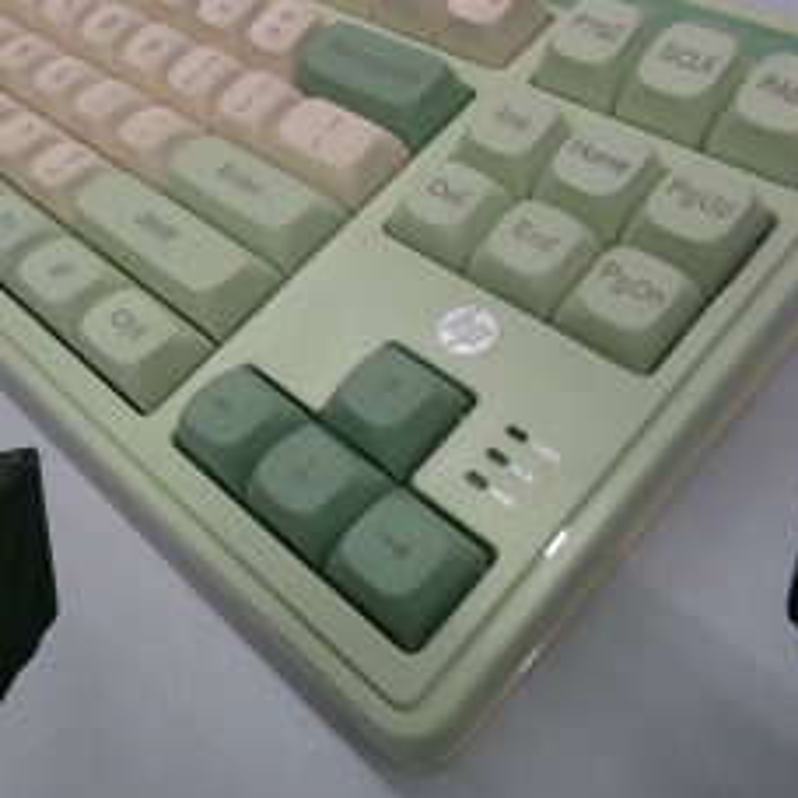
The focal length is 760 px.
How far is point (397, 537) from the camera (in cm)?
11.0
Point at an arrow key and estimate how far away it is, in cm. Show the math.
Position in the image: (327, 463)
Edge pixels: (271, 448), (350, 523)
Size in the image = √((350 − 271)² + (523 − 448)²) = 109 px
Physical size ≈ 1.7 cm
Depth = focal length × physical size ÷ size in the image = 760 × 1.7 ÷ 109 = 11.9 cm
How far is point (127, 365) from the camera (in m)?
0.14
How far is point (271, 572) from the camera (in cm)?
11.7
